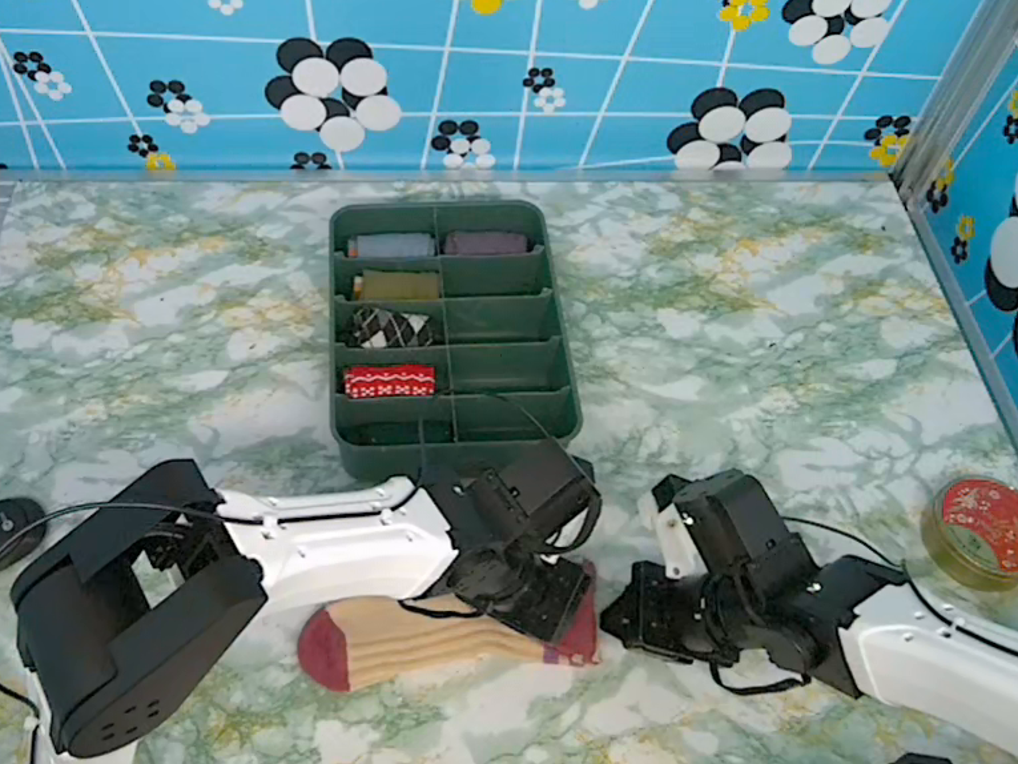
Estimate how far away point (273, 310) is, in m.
1.10
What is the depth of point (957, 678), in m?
0.54
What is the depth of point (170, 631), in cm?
46.7
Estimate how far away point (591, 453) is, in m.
0.98
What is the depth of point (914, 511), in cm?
94.1
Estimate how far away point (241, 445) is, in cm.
99.5
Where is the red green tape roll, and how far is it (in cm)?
(994, 525), 89.5 cm
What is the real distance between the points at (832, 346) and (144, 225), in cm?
79.6
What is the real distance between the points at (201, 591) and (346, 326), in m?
0.56
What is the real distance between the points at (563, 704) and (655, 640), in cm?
12.2
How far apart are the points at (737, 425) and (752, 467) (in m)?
0.05
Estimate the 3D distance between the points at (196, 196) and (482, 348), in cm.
42.9
